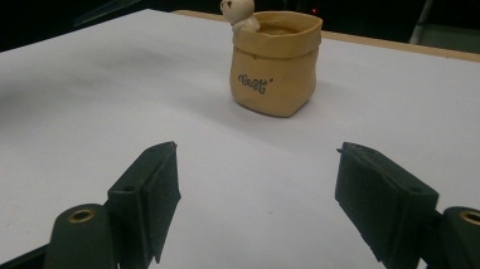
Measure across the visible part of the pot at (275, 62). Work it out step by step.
Physical size ≈ 7.5 cm
Edges: (232, 60), (315, 66)
Size in pixels = √((315 − 232)² + (66 − 60)²) = 83 px
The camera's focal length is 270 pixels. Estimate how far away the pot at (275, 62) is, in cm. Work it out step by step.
Depth = focal length × physical size ÷ size in pixels = 270 × 7.5 ÷ 83 = 24.4 cm
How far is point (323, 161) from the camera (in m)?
0.211
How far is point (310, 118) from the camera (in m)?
0.257
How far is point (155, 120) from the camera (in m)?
0.273
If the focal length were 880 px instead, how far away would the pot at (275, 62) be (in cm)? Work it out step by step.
Depth = focal length × physical size ÷ size in pixels = 880 × 7.5 ÷ 83 = 79.5 cm
